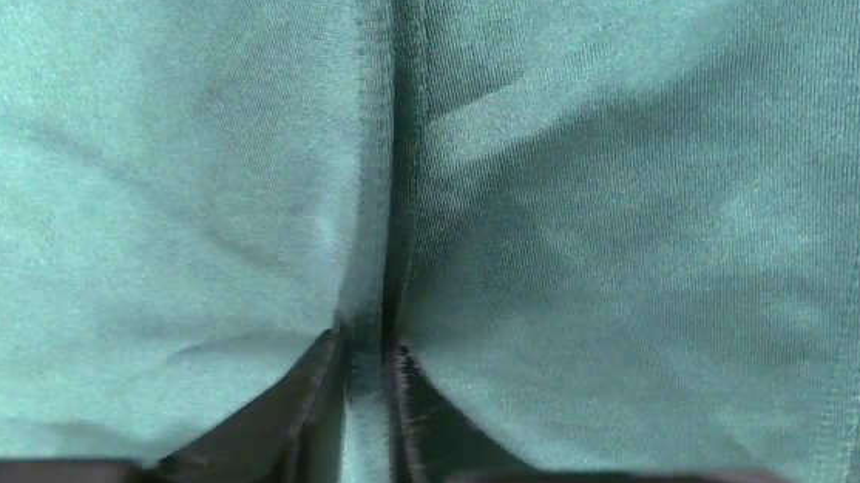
Question: I need to center on the napkin at x=127, y=102. Shift left or right?
[1] left [2] right
Answer: [1] left

Question: From the fingertips, how far forward (along the gripper axis) is the napkin at x=127, y=102?
[1] 0.015 meters [2] 0.032 meters [3] 0.068 meters
Answer: [2] 0.032 meters

